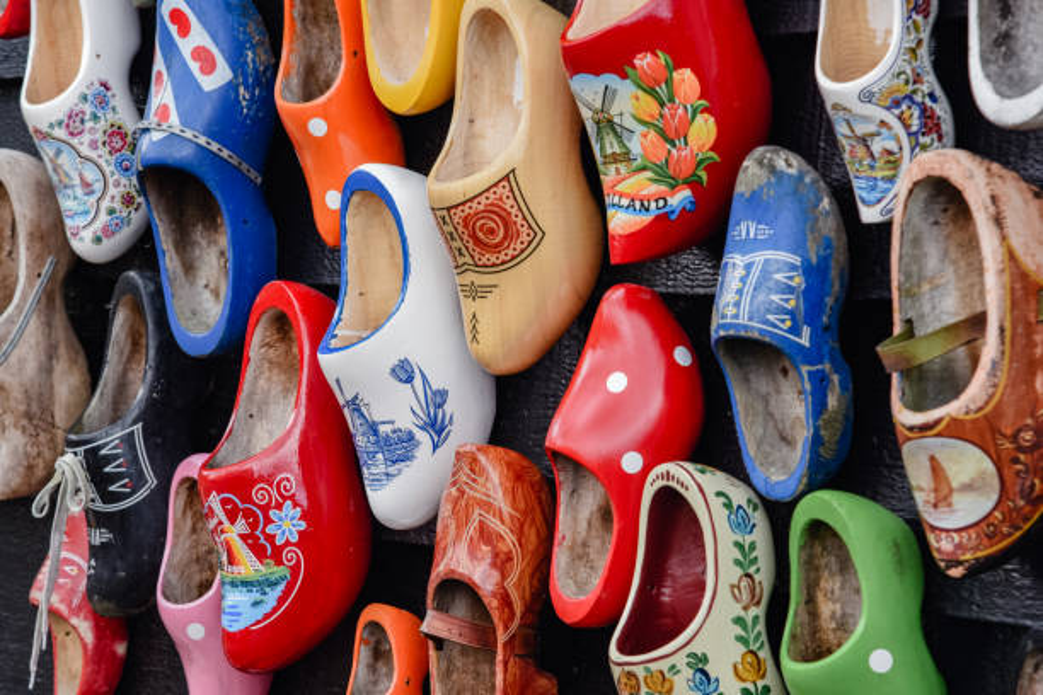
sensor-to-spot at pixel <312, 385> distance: 167 cm
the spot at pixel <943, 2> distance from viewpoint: 136 cm
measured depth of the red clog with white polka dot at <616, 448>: 148 cm
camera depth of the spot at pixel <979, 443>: 126 cm
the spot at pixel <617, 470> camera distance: 148 cm
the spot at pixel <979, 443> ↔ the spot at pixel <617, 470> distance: 30 cm
